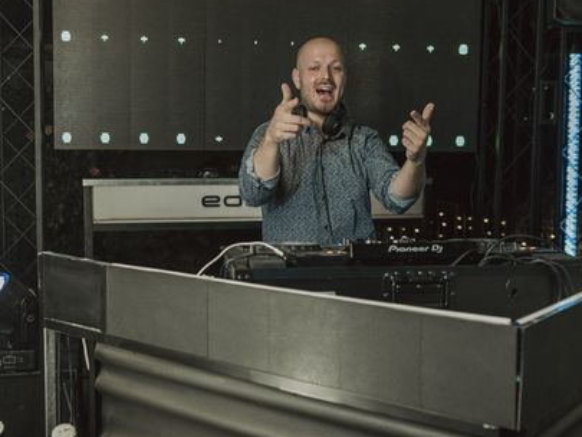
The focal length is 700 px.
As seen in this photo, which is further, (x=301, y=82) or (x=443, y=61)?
(x=443, y=61)

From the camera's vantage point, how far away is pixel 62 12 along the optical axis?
4077 millimetres

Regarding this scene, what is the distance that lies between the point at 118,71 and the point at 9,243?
60.6 inches

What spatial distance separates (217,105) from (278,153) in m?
2.47

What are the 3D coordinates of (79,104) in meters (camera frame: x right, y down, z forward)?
(-1.28, -0.69, 4.17)

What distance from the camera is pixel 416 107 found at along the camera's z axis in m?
4.61

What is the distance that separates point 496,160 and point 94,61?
101 inches

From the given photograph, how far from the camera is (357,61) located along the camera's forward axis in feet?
14.7

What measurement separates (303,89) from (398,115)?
7.82 ft

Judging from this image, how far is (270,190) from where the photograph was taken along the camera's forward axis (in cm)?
210

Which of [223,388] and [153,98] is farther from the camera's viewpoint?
[153,98]

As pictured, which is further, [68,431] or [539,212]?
[539,212]

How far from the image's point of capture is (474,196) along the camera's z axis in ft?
17.0

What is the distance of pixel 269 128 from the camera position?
1781mm

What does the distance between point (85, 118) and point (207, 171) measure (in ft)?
2.73

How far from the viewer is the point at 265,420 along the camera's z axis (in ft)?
2.82

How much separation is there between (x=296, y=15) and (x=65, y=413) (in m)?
3.65

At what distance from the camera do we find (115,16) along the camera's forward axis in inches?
164

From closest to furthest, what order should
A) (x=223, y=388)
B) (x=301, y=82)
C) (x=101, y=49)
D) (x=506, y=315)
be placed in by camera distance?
(x=223, y=388)
(x=506, y=315)
(x=301, y=82)
(x=101, y=49)

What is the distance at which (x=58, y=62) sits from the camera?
4.11m

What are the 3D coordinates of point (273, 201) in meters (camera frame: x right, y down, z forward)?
(-0.06, -0.05, 2.27)

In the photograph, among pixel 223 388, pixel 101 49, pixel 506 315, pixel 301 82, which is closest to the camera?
pixel 223 388

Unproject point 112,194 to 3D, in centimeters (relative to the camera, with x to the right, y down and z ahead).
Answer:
(-107, -14, 414)
